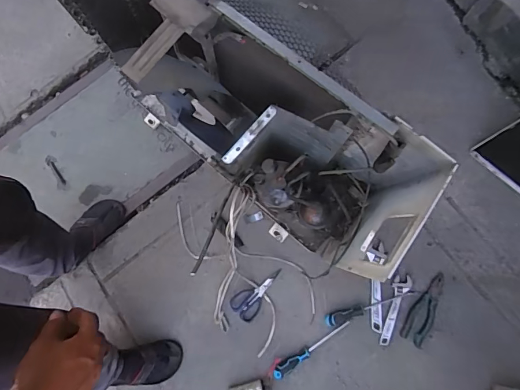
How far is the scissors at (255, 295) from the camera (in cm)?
111.4
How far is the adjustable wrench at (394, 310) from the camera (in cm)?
107.1
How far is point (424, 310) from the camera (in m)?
1.048
